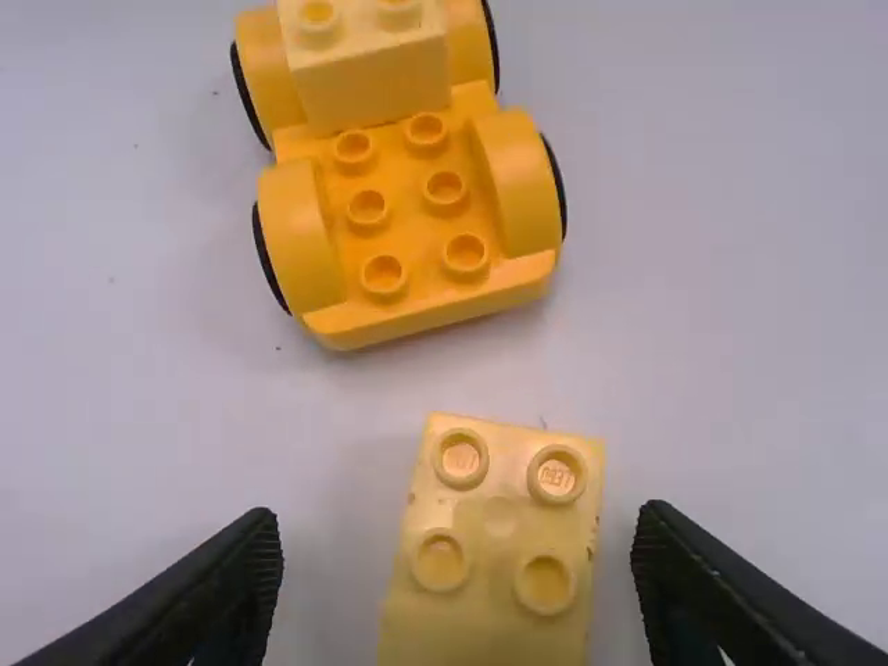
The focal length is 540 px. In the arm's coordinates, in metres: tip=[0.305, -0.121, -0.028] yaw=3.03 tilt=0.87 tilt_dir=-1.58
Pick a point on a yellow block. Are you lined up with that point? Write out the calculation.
Yellow block: pixel (502, 521)
Going straight down, the gripper lands at: (458, 534)
Gap right in the image ≈ 0.008 m
Gap up in the image ≈ 0.001 m
Image right, in the arm's axes = (cos(yaw), sin(yaw)) = (cos(3.03), sin(3.03)) = (-0.994, 0.111)
Image up, in the arm's axes = (-sin(yaw), cos(yaw)) = (-0.111, -0.994)
Move = gap right * image right + gap up * image up = 0.008 * (-0.994, 0.111) + 0.001 * (-0.111, -0.994) = (-0.008, 0.000) m
New position = tip + move = (0.305, -0.121) + (-0.008, 0.000) = (0.297, -0.121) m
Distance to move = sqrt((-0.008)^2 + 0.000^2) = 0.008 m
Lined up (within 0.02 m)? 0.008 < 0.02, so yes
